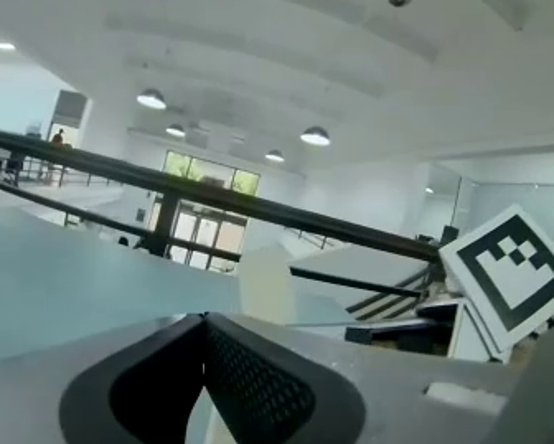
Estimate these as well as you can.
Which of these is closer to the viewer: the point at column 226, row 28 or the point at column 307, row 66?
[A] the point at column 226, row 28
[B] the point at column 307, row 66
Answer:
[A] the point at column 226, row 28
Which of these is closer to the viewer: the point at column 320, row 108 or the point at column 375, row 88?
[A] the point at column 375, row 88
[B] the point at column 320, row 108
Answer:
[A] the point at column 375, row 88
Which of these is closer to the viewer: the point at column 149, row 271 or the point at column 370, row 68?
[A] the point at column 149, row 271
[B] the point at column 370, row 68
Answer:
[A] the point at column 149, row 271
How far is the point at column 228, row 304 from where the picture was taken?
[A] 0.7 m
[B] 0.2 m
[C] 0.4 m
Answer:
[A] 0.7 m
Say how far the point at column 375, row 88 is from the point at column 149, row 271.
[A] 18.2 m
[B] 4.9 m
[C] 9.5 m
Answer:
[B] 4.9 m
Can you estimate how far the point at column 370, row 68 is from the point at column 320, row 108?
[A] 10.0 m
[B] 2.8 m
[C] 5.3 m
[D] 1.5 m
Answer:
[D] 1.5 m
